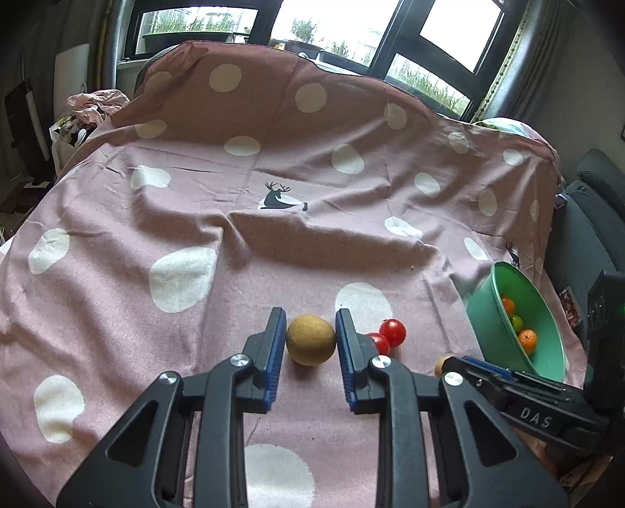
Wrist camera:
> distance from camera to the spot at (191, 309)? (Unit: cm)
about 16.0 cm
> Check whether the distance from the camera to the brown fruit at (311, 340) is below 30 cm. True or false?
true
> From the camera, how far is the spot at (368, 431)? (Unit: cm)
about 15.7 cm
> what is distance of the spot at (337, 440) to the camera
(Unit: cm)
about 14.7 cm
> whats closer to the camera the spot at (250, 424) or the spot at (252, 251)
the spot at (250, 424)
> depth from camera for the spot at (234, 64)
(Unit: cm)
about 36.4 cm
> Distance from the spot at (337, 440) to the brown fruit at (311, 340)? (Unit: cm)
about 10.7 cm
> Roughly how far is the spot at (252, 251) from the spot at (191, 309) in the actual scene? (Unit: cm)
about 10.1 cm
